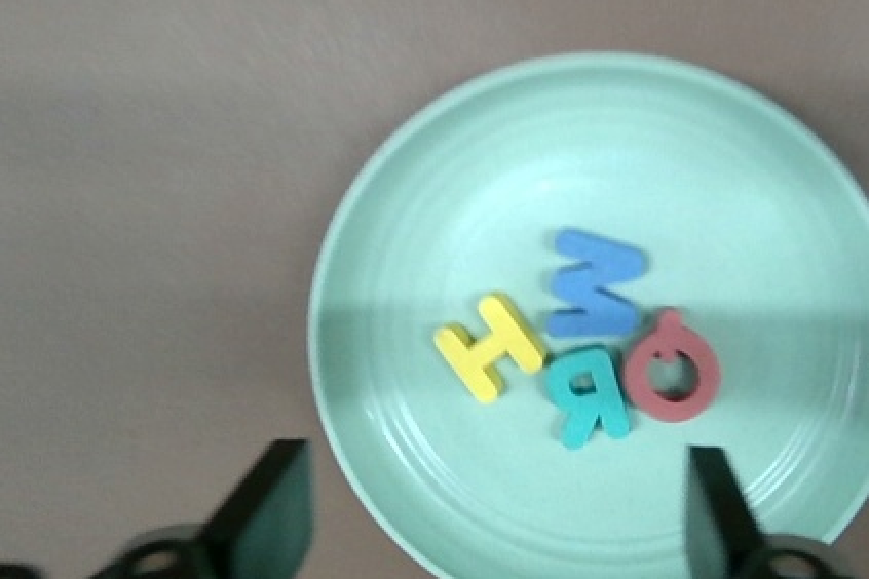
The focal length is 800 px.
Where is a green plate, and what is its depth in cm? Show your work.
Pixel: (650, 152)
Edges: (354, 486), (855, 187)
Apparent span = sqrt((855 - 354)**2 + (486 - 187)**2) = 583 px
True span ~ 19.9 cm
Depth = focal length * true span / apparent span = 800 * 19.9 / 583 = 27.3 cm
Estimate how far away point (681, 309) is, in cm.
28.1
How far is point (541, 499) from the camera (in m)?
0.296
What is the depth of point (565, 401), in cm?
28.5
